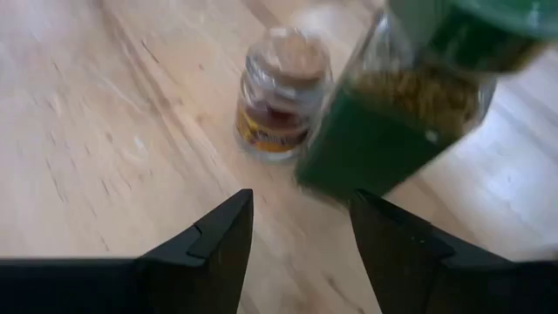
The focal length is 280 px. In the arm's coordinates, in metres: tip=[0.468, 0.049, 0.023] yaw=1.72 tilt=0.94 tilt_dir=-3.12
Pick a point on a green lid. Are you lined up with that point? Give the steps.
Green lid: at (483, 35)
Going straight down, the gripper lands at: (288, 230)
Offset right in the picture ≈ 0.024 m
Offset up in the picture ≈ 0.013 m
Picture right, in the arm's axes = (cos(yaw), sin(yaw)) = (cos(1.72), sin(1.72)) = (-0.149, 0.989)
Picture up, in the arm's axes = (-sin(yaw), cos(yaw)) = (-0.989, -0.149)
Move = offset right × picture right + offset up × picture up = 0.024 × (-0.149, 0.989) + 0.013 × (-0.989, -0.149) = (-0.016, 0.022) m
New position = tip + move = (0.468, 0.049) + (-0.016, 0.022) = (0.452, 0.071) m
Length of the move = √((-0.016)² + 0.022²) = 0.027 m
Lined up (within 0.02 m)? 0.027 ≥ 0.02, so no
